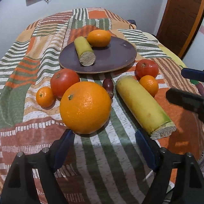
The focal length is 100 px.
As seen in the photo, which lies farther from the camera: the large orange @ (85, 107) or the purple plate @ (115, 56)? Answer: purple plate
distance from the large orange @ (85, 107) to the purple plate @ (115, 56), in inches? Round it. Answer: 7
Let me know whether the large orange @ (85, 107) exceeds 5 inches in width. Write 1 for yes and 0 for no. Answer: 0
